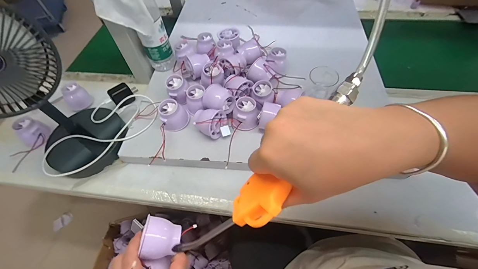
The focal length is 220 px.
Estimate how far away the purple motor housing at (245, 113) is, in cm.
46.7
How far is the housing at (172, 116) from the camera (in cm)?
47.8
